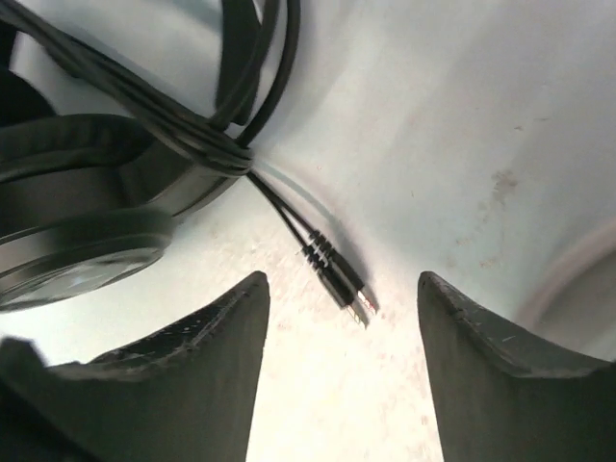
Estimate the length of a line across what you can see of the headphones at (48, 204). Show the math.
Physical span ≈ 8.6 cm
Endpoints: (5, 310), (86, 114)
Span in the image = sqrt((86 - 5)^2 + (310 - 114)^2) = 212 px
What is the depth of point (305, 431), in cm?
21.4
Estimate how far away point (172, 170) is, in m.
0.158
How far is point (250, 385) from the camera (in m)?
0.118
